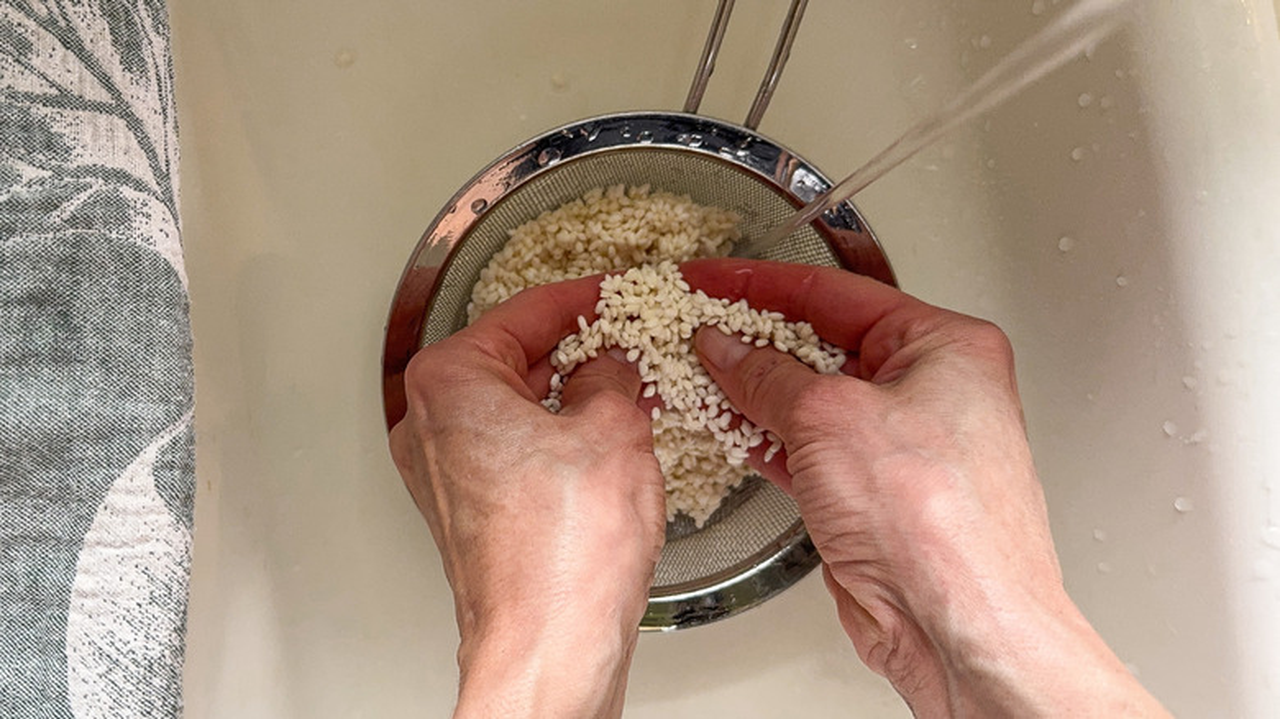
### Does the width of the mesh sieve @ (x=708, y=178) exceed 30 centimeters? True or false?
false

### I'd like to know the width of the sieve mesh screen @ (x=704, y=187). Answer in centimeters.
Looks like 17.3 centimeters.

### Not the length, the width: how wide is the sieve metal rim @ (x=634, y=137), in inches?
My estimate is 7.5 inches.

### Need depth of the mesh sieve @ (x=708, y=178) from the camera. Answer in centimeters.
43.6 centimeters from the camera.

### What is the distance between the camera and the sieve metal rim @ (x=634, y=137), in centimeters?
About 41.7 centimeters.

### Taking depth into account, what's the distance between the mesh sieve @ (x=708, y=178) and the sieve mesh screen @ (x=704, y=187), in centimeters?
Around 0.7 centimeters, point to point.

